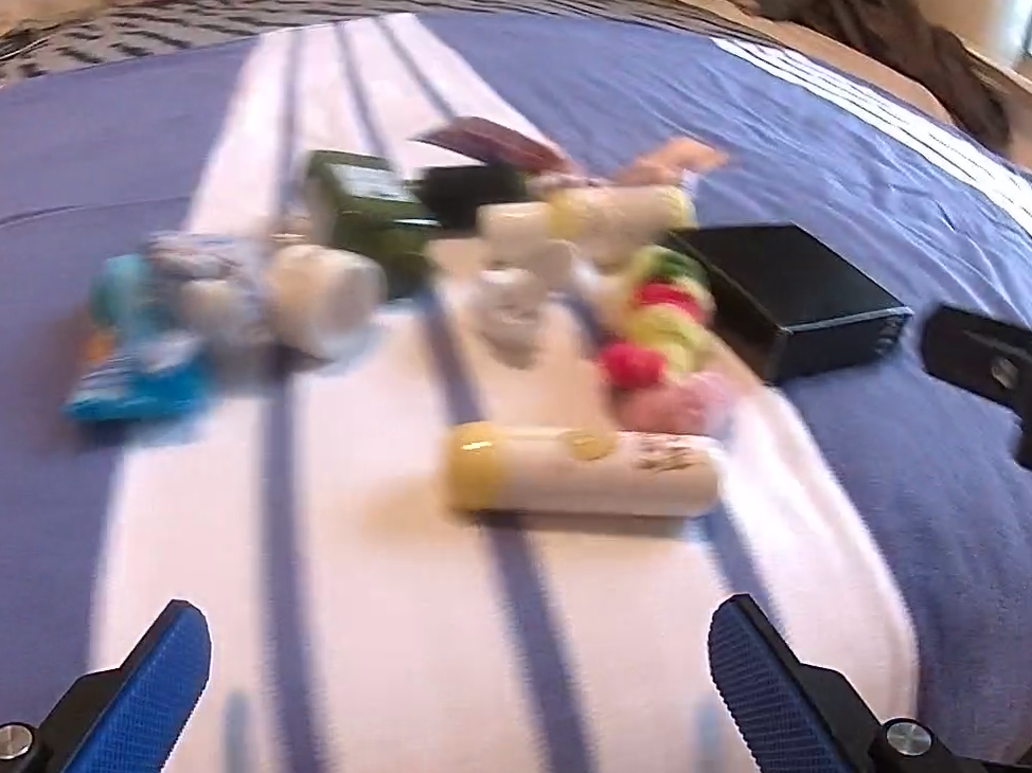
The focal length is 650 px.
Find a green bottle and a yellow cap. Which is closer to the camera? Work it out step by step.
Green bottle: pixel (368, 211), depth ≈ 22.7 cm
Yellow cap: pixel (476, 468), depth ≈ 14.9 cm
Compare the depths: 14.9 < 22.7
Answer: yellow cap
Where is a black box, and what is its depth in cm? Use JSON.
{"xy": [792, 293], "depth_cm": 19.4}
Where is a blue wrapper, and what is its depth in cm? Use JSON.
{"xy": [134, 359], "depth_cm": 17.5}
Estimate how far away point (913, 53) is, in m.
0.89
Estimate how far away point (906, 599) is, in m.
0.14
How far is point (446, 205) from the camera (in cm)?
26.4
